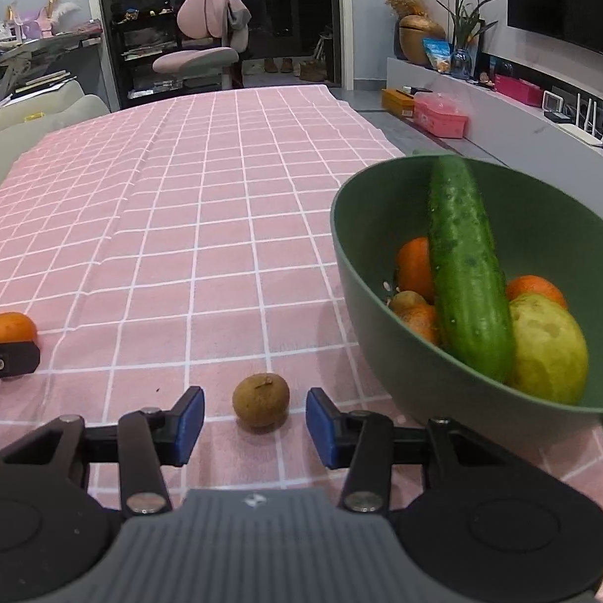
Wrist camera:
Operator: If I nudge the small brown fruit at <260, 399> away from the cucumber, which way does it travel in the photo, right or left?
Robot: Left
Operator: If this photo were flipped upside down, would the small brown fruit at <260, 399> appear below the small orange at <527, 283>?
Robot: No
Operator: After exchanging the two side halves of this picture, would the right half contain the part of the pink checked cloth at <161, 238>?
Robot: Yes
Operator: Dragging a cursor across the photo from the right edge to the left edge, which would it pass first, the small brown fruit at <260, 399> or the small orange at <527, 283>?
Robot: The small orange
